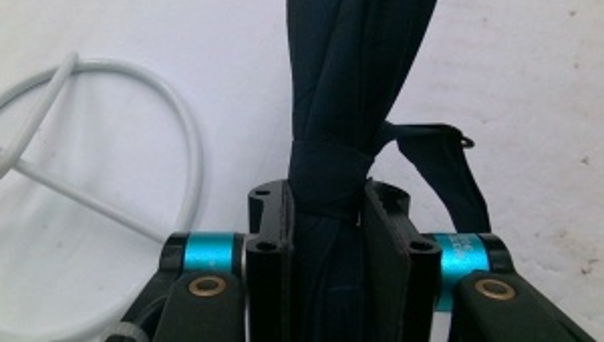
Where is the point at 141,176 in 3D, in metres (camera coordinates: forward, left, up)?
(0.191, 0.071, -0.002)

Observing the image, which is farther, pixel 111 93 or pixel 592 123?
pixel 111 93

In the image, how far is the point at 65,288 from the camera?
17.4 cm

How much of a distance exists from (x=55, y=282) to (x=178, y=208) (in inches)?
2.37

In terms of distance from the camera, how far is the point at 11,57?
230mm

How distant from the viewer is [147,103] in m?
0.20

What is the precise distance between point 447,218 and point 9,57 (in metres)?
0.23

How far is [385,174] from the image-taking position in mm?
175

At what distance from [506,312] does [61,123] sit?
21.2cm

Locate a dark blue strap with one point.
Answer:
[458, 186]

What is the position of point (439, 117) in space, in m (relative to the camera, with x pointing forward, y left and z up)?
(0.183, -0.056, 0.022)

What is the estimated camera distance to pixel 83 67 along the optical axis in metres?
0.22

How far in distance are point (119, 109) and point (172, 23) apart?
0.05m

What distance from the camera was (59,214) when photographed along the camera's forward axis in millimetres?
189

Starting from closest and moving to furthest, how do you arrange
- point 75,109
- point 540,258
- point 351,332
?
point 351,332, point 540,258, point 75,109

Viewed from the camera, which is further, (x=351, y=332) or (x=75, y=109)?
(x=75, y=109)

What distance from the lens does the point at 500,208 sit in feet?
0.54

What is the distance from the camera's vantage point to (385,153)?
0.18 m
